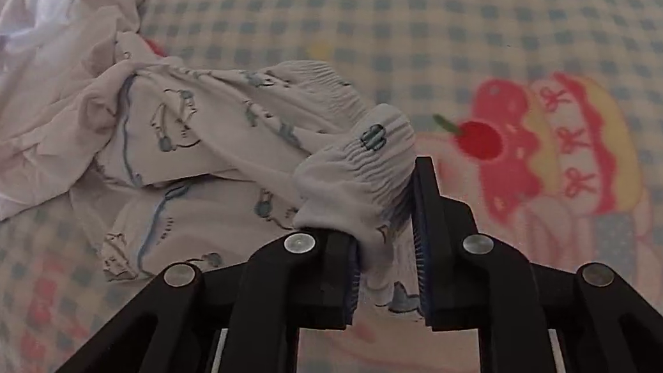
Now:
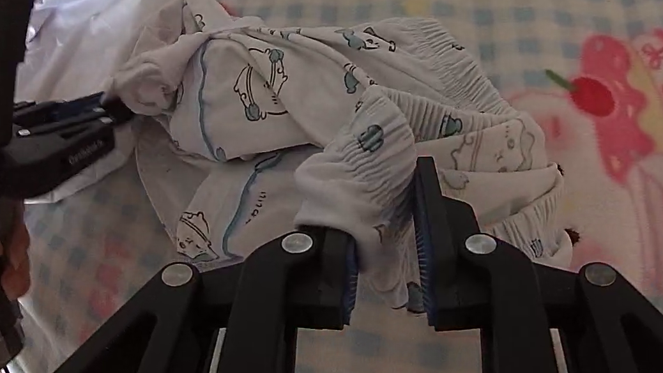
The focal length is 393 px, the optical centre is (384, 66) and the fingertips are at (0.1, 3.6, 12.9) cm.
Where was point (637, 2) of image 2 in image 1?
[539, 45]
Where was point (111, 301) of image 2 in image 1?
[48, 311]
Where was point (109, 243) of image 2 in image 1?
[46, 258]
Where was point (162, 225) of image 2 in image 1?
[91, 244]
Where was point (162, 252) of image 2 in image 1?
[92, 268]
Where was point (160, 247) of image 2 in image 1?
[89, 264]
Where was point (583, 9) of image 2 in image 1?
[482, 54]
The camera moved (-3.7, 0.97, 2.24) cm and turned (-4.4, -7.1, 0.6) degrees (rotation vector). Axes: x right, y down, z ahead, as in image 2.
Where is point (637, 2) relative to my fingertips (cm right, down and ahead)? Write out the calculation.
In image 1: (539, 45)
Lens distortion: too large to triangulate
Depth ≈ 25.8 cm
Right of the camera ≈ 19.8 cm
Down from the camera ≈ -5.0 cm
From the fingertips = (right, down, depth) − fingertips = (19.8, -5.0, 25.8) − (0.1, 3.6, 12.9) = (19.7, -8.6, 12.9) cm
Between the fingers? no
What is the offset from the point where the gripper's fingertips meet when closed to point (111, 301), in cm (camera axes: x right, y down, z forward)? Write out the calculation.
In image 1: (48, 311)
Lens distortion: too large to triangulate
Depth ≈ 17.4 cm
Right of the camera ≈ -17.7 cm
Down from the camera ≈ 15.3 cm
From the fingertips = (right, down, depth) − fingertips = (-17.7, 15.3, 17.4) − (0.1, 3.6, 12.9) = (-17.8, 11.7, 4.5) cm
Between the fingers? no
